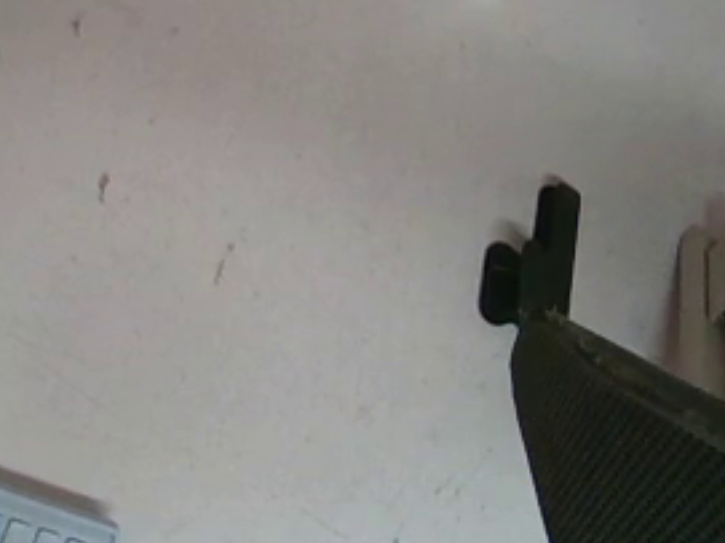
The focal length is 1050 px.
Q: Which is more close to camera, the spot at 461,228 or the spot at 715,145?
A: spot at 461,228
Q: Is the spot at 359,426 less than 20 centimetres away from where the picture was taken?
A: No
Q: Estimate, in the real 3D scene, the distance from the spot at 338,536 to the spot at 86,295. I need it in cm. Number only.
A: 13.8
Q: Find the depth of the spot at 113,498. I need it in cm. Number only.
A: 38.0
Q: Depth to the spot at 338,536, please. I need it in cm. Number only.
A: 42.3
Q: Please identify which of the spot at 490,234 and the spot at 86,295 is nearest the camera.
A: spot at 86,295
